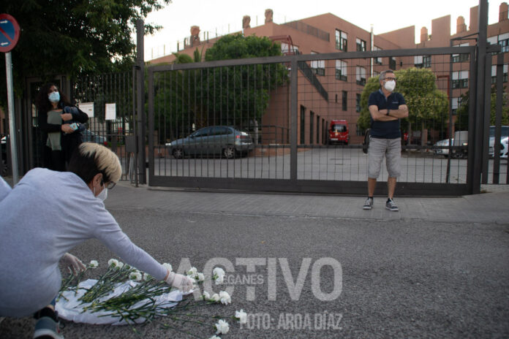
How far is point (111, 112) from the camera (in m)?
8.61
